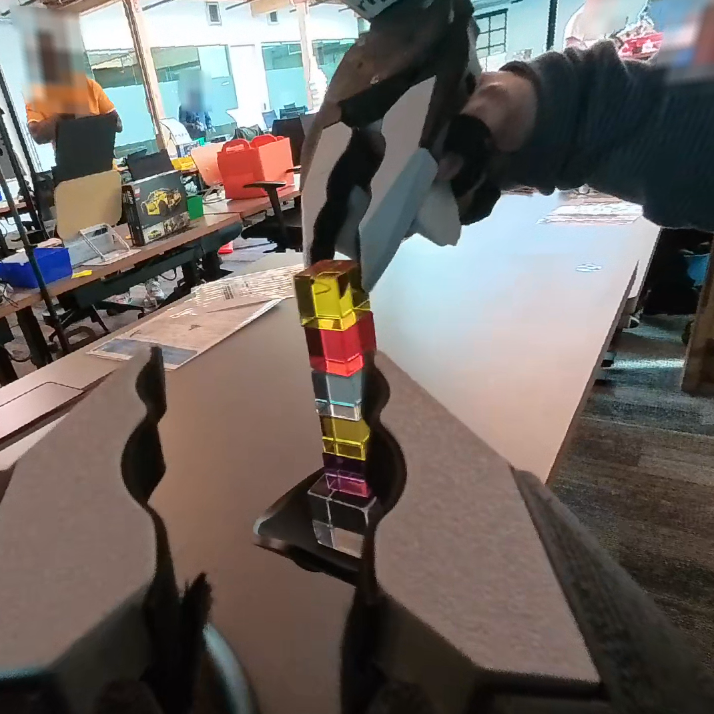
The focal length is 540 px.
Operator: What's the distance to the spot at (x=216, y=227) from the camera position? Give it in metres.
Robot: 2.668 m.
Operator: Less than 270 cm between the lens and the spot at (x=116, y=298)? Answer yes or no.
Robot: No.
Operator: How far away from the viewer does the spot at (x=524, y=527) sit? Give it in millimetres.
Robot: 85 mm.
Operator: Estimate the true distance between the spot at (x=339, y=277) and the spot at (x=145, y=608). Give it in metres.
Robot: 0.191 m.
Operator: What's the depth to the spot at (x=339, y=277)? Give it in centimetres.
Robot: 24.1 cm.
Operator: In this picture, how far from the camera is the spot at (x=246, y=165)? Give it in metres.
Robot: 3.139 m.
